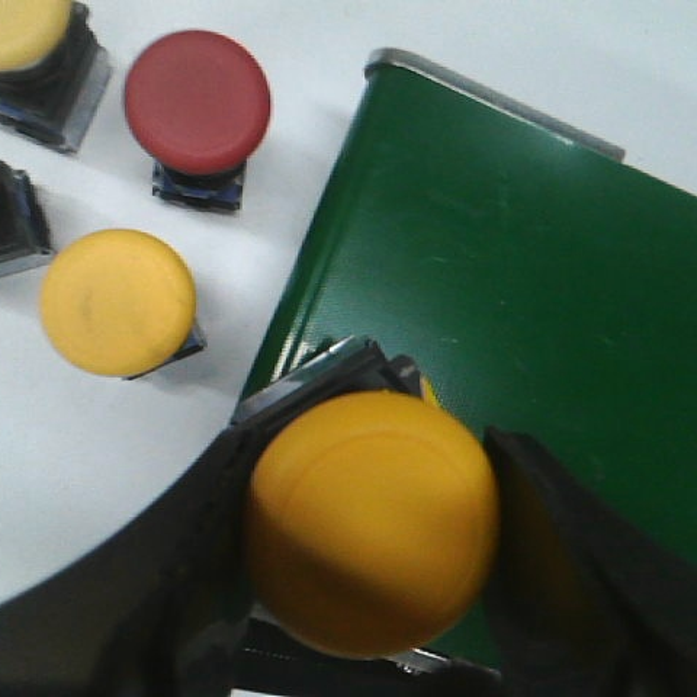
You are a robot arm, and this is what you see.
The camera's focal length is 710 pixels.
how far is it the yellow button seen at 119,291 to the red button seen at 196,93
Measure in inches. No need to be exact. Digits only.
2
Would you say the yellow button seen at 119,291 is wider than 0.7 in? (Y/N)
Y
